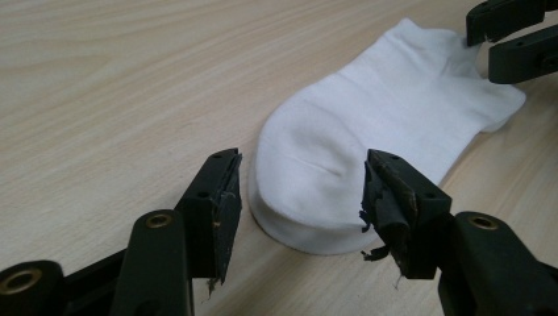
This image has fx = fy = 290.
Taking point 432,228 as the reference, point 108,73 is farther away by 0.077 m.
Point 330,263 is at a depth of 0.118 m.
Checking point 421,69 against point 178,52, the one with less depth is point 178,52.
From the lens, point 528,173 is about 0.168 m away.
The distance from the camera to point 521,198 is 0.157 m.
